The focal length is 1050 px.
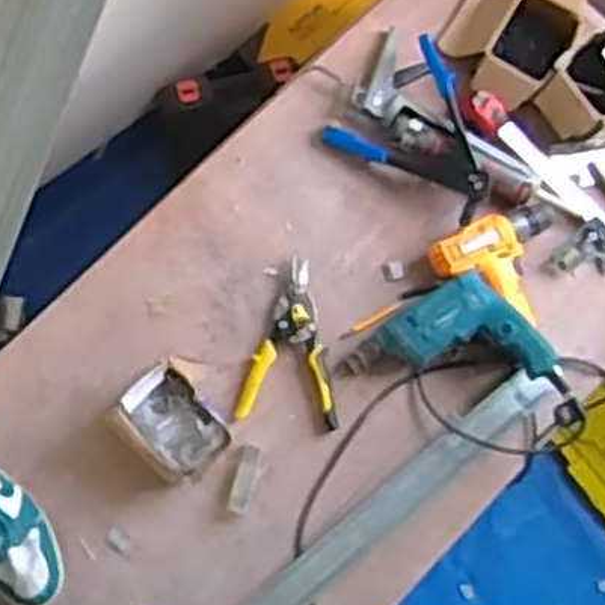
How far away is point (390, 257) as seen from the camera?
1.500 meters

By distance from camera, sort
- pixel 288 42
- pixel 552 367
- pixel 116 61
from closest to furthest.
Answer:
pixel 552 367 < pixel 116 61 < pixel 288 42

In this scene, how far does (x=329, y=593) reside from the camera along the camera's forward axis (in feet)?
4.641

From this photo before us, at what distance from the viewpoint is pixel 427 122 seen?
1500 millimetres

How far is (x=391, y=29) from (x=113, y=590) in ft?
2.922

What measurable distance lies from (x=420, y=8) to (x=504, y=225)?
367 millimetres

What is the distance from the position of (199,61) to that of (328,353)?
0.859m

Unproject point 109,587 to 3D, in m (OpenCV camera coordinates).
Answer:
(-0.254, 0.373, 1.395)

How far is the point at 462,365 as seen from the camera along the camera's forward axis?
1.490 m

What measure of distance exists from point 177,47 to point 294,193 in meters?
0.659

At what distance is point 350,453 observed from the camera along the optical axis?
146.4 cm

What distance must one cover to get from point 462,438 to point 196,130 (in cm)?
88.8

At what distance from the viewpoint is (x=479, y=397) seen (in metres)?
1.477

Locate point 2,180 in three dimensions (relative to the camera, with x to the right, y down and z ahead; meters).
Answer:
(-0.124, -0.050, 0.423)

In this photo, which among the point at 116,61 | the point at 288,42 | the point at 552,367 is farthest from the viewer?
the point at 288,42

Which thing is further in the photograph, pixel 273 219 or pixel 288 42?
pixel 288 42

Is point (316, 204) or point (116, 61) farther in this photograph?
point (116, 61)

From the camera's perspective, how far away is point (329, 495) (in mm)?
1447

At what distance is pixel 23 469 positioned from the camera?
1.378 metres

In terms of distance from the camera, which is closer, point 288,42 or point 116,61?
point 116,61

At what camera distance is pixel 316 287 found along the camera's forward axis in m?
1.490

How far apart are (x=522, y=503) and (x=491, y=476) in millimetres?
826

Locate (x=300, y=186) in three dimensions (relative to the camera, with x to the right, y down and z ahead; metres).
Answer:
(-0.002, -0.168, 1.512)
